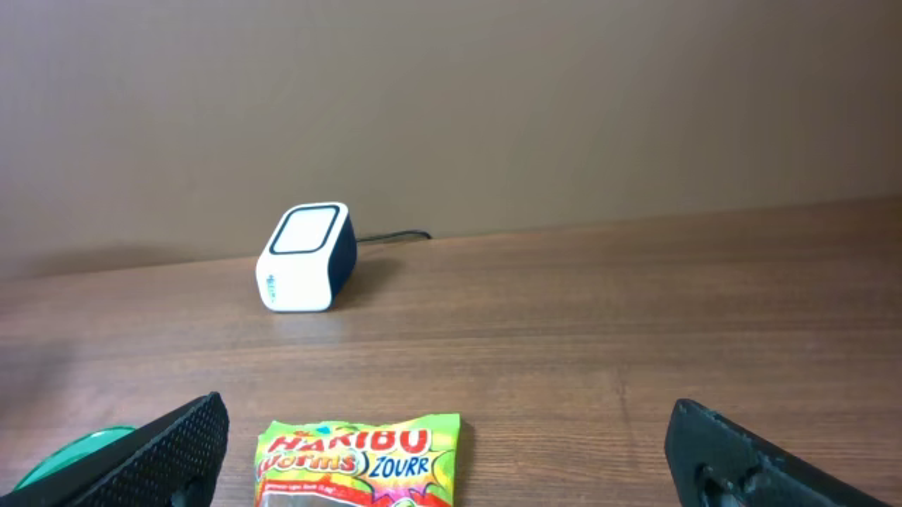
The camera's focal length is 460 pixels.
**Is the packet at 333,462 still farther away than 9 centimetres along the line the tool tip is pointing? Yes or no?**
yes

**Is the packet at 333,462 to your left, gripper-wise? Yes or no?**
yes

